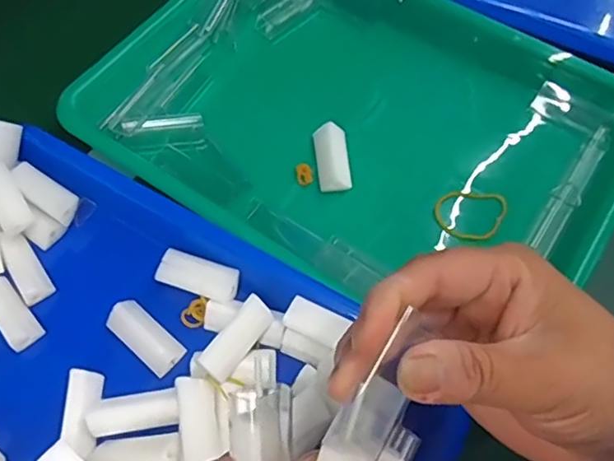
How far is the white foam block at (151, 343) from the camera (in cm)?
32.2
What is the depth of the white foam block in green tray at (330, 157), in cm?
37.9
